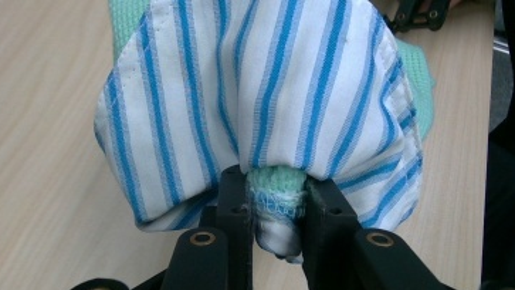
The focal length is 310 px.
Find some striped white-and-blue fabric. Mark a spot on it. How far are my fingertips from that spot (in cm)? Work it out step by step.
Where the fingertips would meet: pixel (271, 191), depth ~ 11.4 cm
Striped white-and-blue fabric: pixel (264, 91), depth ~ 8.6 cm
Ahead = object depth - fingertip depth = 8.6 - 11.4 = -2.8 cm
Right of the fingertips ~ -0.4 cm
Down from the fingertips ~ -2.9 cm
Total distance = sqrt(ahead**2 + right**2 + down**2) = sqrt((-2.8)**2 + (-0.4)**2 + (-2.9)**2) = 4.1 cm
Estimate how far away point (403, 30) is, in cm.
29.2
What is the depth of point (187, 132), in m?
0.10
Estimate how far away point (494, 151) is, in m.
0.36
